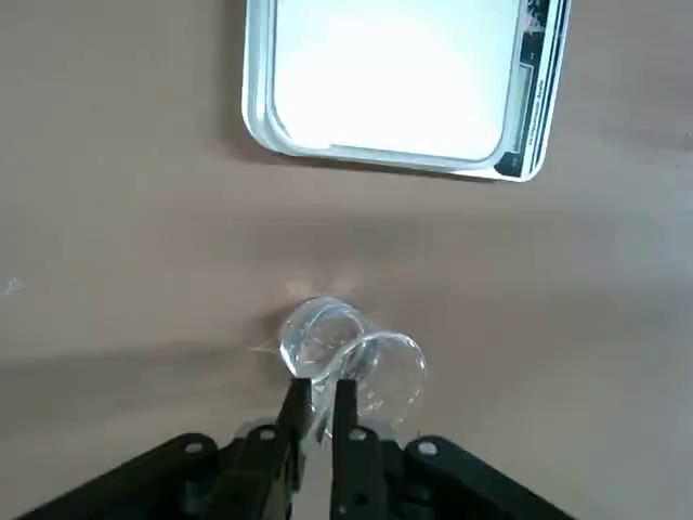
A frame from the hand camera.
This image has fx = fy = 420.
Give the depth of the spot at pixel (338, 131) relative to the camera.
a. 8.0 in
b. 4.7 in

a.

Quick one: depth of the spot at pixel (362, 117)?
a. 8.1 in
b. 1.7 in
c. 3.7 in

a.

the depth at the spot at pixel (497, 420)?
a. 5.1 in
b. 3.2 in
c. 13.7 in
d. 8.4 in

c.

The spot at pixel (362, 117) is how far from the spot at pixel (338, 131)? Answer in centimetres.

1.5 cm.

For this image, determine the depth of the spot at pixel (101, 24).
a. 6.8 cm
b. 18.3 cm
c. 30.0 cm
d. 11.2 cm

b.

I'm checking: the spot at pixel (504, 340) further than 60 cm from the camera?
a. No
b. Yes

a.

